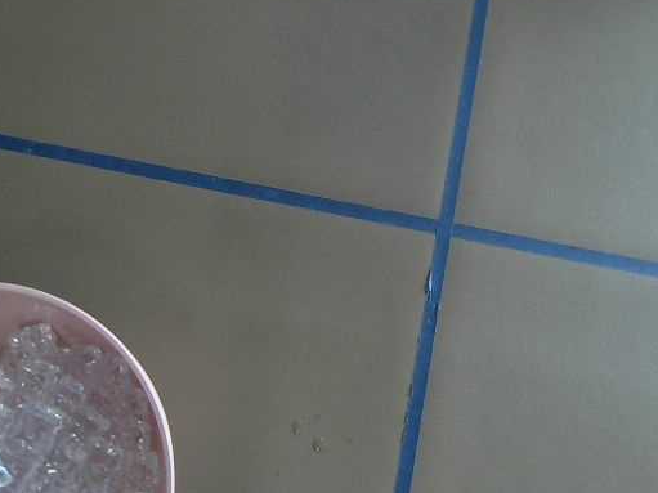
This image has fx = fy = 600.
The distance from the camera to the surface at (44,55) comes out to 41.4cm.
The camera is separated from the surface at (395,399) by 39.3cm.
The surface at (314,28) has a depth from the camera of 42.9cm.
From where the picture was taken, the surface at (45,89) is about 41.1cm away.
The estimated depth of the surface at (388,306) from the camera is 40.2cm.
